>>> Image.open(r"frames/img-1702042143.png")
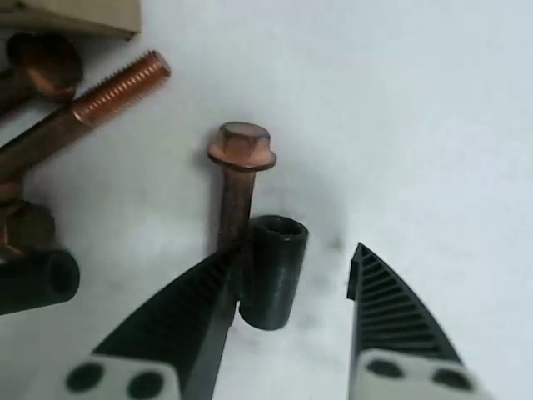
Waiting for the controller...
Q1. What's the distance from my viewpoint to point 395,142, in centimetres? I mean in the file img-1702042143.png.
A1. About 13.1 cm.

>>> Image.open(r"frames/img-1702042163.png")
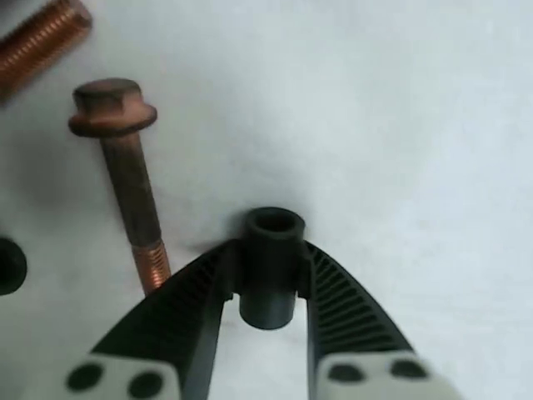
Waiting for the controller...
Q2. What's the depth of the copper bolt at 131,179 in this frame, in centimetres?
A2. About 10.0 cm.

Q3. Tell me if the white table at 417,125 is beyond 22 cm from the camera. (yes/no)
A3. No.

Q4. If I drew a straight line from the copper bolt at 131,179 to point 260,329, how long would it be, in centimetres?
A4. About 6.3 cm.

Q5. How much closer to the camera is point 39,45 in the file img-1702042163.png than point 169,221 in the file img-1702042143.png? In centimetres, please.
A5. 5.8 cm.

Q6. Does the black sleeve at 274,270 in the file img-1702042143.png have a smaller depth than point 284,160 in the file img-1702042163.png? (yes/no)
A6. No.

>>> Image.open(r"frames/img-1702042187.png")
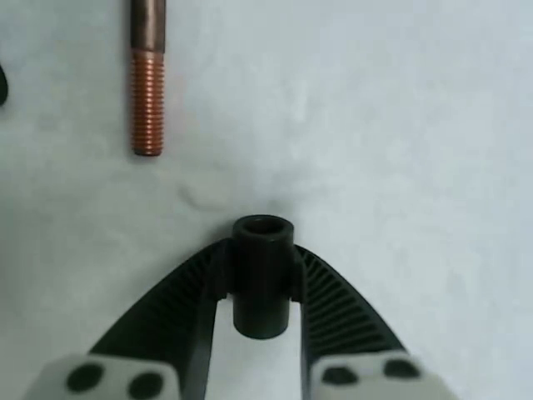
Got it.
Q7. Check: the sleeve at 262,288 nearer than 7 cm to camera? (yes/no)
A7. No.

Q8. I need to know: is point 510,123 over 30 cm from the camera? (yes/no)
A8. No.

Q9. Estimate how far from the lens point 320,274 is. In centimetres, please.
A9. About 11.2 cm.

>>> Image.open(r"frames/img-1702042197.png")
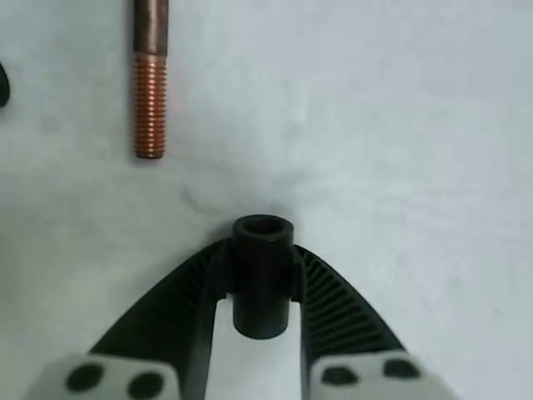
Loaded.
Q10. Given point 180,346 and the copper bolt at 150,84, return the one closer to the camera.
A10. Point 180,346.

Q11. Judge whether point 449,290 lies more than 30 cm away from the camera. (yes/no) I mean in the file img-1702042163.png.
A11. No.

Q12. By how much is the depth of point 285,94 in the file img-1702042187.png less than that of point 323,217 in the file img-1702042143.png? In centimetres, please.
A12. 2.2 cm.

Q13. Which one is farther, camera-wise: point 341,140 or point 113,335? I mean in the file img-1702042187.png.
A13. Point 341,140.

